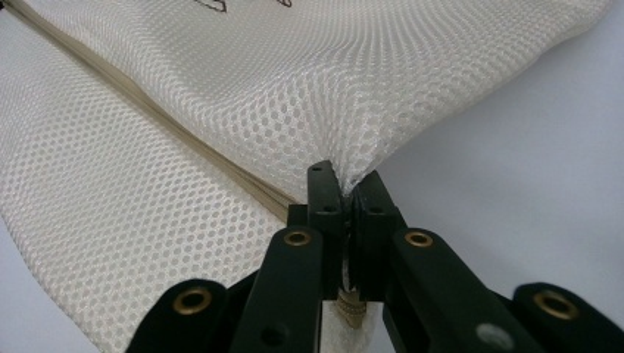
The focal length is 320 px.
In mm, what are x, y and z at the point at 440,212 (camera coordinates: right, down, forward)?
(71, 19, 175)

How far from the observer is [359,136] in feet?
0.325

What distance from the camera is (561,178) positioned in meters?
0.169

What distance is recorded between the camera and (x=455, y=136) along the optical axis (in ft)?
0.633

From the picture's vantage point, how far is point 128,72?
0.188 m

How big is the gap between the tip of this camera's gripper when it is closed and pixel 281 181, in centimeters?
2.4

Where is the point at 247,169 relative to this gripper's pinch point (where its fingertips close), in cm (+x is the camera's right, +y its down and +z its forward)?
(-3.5, -1.1, 2.2)

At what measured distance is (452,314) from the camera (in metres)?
0.051

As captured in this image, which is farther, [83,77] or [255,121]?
[83,77]

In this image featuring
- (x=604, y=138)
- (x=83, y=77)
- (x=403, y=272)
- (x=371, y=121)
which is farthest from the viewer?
(x=83, y=77)

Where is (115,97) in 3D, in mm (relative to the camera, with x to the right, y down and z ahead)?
(-115, -47, 188)

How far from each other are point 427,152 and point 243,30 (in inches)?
5.46

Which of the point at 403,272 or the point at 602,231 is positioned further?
the point at 602,231

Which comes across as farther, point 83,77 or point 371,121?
point 83,77

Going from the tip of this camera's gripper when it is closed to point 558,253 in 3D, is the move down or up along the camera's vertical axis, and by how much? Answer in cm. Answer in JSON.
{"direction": "down", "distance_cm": 2.9}

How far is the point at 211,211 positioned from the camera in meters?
0.136

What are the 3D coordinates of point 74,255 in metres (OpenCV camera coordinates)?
(-0.109, 0.036, 0.146)

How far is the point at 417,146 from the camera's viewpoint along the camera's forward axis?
19.6 centimetres

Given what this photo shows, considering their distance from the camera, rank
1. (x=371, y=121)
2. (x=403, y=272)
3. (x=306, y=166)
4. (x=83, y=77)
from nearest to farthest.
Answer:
(x=403, y=272)
(x=371, y=121)
(x=306, y=166)
(x=83, y=77)

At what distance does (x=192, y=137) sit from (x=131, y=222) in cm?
5.0

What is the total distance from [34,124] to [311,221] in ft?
0.666

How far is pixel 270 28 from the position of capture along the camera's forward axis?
8.18 inches

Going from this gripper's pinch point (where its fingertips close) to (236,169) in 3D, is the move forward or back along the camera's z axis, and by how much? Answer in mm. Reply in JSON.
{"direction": "forward", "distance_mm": 30}

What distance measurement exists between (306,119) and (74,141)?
15.0cm

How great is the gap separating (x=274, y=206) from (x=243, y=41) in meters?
0.120

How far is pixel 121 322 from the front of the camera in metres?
0.116

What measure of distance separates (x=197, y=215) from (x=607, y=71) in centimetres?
24.5
